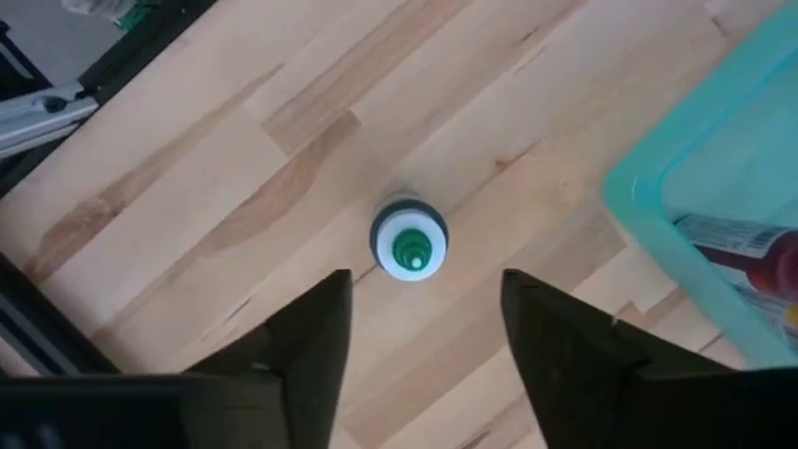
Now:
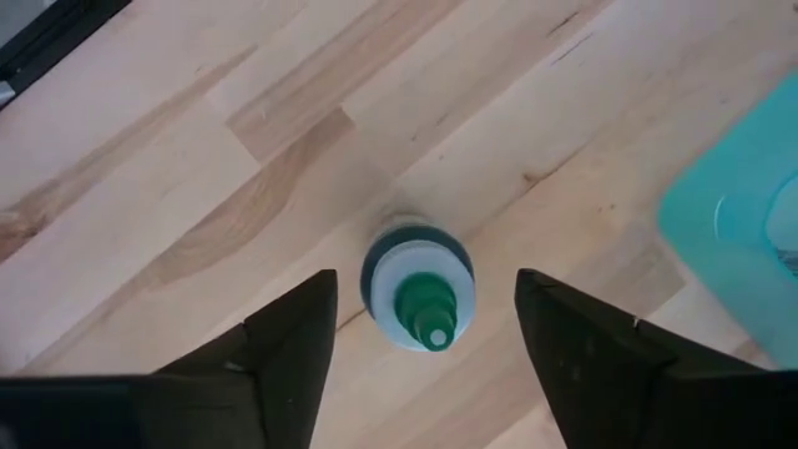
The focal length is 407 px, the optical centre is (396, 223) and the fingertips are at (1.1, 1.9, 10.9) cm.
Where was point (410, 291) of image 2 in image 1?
[401, 239]
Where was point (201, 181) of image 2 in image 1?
[242, 171]
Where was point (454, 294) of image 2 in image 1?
[430, 242]
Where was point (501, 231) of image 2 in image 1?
[478, 206]
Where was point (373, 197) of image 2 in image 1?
[376, 181]
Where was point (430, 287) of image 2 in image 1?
[414, 236]
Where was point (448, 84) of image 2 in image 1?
[434, 90]
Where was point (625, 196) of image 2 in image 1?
[575, 176]
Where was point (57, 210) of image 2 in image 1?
[133, 196]
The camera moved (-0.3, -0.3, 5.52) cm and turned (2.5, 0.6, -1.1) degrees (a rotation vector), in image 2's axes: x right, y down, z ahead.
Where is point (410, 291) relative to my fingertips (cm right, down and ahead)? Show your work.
Same point in image 1: (401, 239)
Lens distortion: small
Corrected for the turn = (401, 239) rotated by (-2.5, -0.6, 1.1) degrees = (396, 257)
Shift in y = 257 - 291 = -34 px
Pixels from centre = 257 - 223 = 34 px
Depth = (focal length × move down - pixels from centre × move ahead) / shift = (407 × (-0.3) - 34 × 5.52) / (-34) = (-122.1 - 187.68) / (-34) = -309.78 / (-34) = 9.1 cm
Right of the camera = (x - centre x) × depth / focal length = (410 - 396) × 9.1 / 407 = 0.3 cm
Down from the camera = (y - centre y) × depth / focal length = (291 - 223) × 9.1 / 407 = 1.5 cm
From the fingertips = (right, down, depth) - fingertips = (0.3, 1.5, 9.1) - (1.1, 1.9, 10.9) = (-0.8, -0.4, -1.8) cm
Between the fingers? yes
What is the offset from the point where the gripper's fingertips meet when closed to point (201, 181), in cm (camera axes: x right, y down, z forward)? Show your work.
Same point in image 1: (242, 171)
Lens distortion: small
Corrected for the turn = (242, 171) rotated by (-2.5, -0.6, 1.1) degrees = (239, 186)
Shift in x = 239 - 201 = 38 px
Pixels from centre = 239 - 396 = -157 px
Depth = (focal length × move right - pixels from centre × move ahead) / shift = (407 × (-0.3) - (-157) × 5.52) / 38 = (-122.1 - (-866.64)) / 38 = 744.54 / 38 = 19.6 cm
Right of the camera = (x - centre x) × depth / focal length = (201 - 396) × 19.6 / 407 = -9.4 cm
Down from the camera = (y - centre y) × depth / focal length = (181 - 223) × 19.6 / 407 = -2.0 cm
From the fingertips = (right, down, depth) - fingertips = (-9.4, -2.0, 19.6) - (1.1, 1.9, 10.9) = (-10.5, -3.9, 8.7) cm
Between the fingers? no
